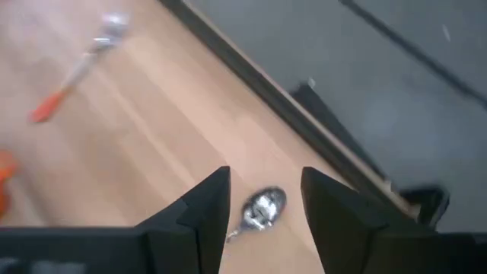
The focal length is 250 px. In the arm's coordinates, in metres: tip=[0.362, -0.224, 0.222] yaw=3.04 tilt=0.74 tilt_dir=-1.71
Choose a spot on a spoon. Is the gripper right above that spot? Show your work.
Spoon: at (116, 20)
Where the gripper would land: (245, 215)
Error right in the image ≈ -0.219 m
Error up in the image ≈ 0.307 m
Image right, in the arm's axes = (cos(yaw), sin(yaw)) = (cos(3.04), sin(3.04)) = (-0.995, 0.101)
Image up, in the arm's axes = (-sin(yaw), cos(yaw)) = (-0.101, -0.995)
Move = error right · image right + error up · image up = -0.219 · (-0.995, 0.101) + 0.307 · (-0.101, -0.995) = (0.187, -0.328) m
New position = tip + move = (0.362, -0.224) + (0.187, -0.328) = (0.549, -0.552) m
Length of the move = √(0.187² + (-0.328)²) = 0.378 m
Lined up (within 0.02 m)? 0.378 ≥ 0.02, so no
